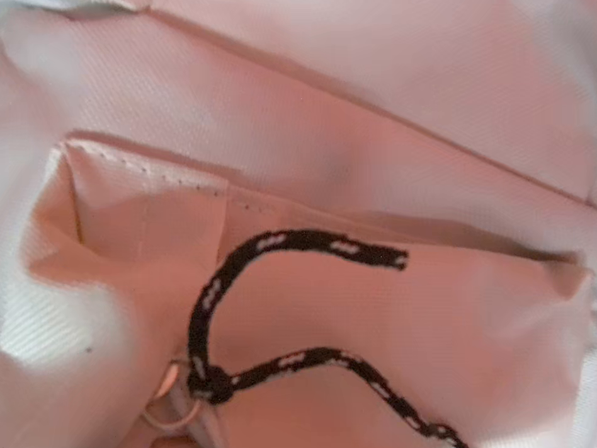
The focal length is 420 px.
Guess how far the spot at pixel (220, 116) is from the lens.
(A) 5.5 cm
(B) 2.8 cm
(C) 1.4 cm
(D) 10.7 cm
D

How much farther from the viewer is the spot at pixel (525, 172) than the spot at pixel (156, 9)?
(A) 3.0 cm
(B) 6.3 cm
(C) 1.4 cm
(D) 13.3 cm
A

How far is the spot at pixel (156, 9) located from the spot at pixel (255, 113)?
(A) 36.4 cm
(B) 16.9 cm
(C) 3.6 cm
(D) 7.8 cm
C

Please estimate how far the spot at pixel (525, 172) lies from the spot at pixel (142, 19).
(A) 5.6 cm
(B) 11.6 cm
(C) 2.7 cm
B

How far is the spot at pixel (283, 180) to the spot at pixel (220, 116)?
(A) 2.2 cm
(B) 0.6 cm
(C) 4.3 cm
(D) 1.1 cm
A

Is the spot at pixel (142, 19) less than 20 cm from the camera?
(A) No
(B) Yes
B

